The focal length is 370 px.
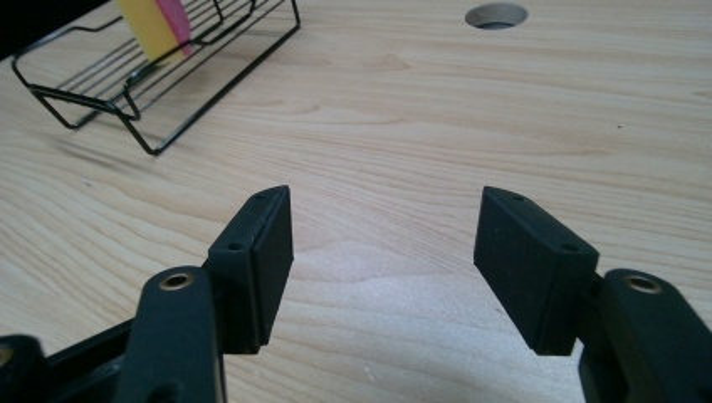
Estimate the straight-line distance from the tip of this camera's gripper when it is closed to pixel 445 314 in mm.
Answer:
63

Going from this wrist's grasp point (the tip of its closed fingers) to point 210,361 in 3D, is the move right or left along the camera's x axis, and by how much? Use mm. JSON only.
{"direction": "left", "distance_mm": 29}

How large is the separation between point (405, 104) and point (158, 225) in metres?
0.173

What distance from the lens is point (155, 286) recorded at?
0.064m

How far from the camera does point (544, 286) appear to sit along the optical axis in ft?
0.239

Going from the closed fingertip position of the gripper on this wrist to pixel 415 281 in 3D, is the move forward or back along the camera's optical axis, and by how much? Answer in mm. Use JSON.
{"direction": "forward", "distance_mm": 51}

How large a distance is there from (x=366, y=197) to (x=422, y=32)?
185mm

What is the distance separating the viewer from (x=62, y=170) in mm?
270

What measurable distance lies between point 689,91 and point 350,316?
0.232 meters

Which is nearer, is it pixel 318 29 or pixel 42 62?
pixel 318 29

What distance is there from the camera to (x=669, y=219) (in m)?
0.161

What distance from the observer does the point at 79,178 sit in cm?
25.9

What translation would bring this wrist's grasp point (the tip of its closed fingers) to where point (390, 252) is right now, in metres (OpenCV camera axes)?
(0.008, 0.018, 0.062)

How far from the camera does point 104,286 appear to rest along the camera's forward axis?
192mm

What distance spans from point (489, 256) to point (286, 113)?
0.206m

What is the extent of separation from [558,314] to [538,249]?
13 mm

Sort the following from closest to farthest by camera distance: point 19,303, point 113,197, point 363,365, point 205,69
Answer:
point 363,365 < point 19,303 < point 113,197 < point 205,69

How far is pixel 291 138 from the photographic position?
245mm

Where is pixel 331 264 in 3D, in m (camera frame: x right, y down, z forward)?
(-0.011, 0.031, 0.176)

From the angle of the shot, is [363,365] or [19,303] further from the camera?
[19,303]

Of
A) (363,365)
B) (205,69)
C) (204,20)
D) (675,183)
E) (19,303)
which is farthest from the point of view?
(204,20)

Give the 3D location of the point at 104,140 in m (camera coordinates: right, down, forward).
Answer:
(-0.198, -0.048, 0.287)

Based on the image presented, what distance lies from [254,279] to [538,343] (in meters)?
0.060

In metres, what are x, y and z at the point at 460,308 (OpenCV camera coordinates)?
(0.044, 0.045, 0.152)

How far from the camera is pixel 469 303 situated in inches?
6.01

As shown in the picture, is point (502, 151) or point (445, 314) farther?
point (502, 151)

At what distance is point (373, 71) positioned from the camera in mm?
281
